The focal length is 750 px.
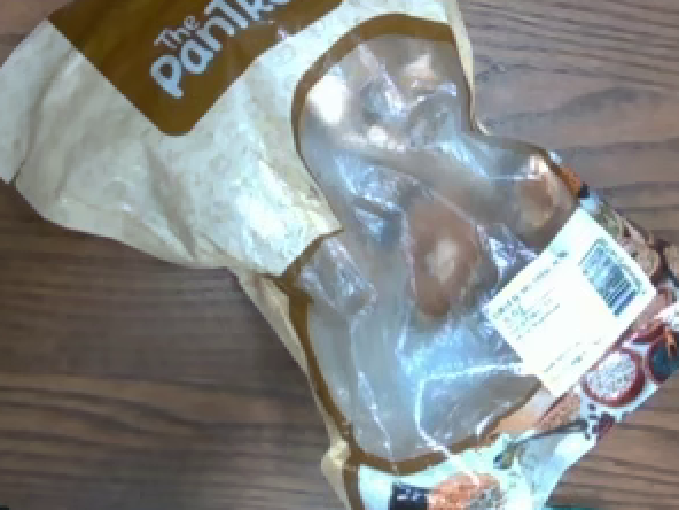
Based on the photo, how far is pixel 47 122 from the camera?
0.215 m

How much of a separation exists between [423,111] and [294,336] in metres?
0.080

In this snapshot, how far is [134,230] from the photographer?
0.220 metres

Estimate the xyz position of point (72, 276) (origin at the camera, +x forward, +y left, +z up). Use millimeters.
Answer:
(247, 87, -7)

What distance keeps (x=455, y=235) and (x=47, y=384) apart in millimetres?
142

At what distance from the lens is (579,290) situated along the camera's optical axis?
23.1 cm

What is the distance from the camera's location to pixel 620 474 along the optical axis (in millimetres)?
278

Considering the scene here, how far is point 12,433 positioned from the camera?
0.246 meters

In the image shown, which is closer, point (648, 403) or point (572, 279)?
point (572, 279)

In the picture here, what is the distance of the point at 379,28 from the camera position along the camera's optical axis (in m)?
0.222

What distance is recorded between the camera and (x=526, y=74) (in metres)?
0.264

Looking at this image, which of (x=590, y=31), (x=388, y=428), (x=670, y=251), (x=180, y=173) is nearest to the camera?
(x=180, y=173)

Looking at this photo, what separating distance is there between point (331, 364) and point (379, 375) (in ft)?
0.049

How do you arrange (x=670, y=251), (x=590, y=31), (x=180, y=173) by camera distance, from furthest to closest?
(x=590, y=31), (x=670, y=251), (x=180, y=173)

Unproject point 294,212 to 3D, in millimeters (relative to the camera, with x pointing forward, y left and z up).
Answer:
(207, 12, 12)

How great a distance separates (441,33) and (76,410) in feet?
0.559

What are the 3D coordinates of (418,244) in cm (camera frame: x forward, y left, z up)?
(23.1, -2.5, 0.3)

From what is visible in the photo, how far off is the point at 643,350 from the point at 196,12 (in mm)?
174

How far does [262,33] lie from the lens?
0.676 ft

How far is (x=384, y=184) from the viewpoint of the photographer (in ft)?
0.754

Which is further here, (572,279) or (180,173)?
(572,279)

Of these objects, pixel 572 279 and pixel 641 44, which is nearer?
pixel 572 279

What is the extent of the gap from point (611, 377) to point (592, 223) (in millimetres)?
51
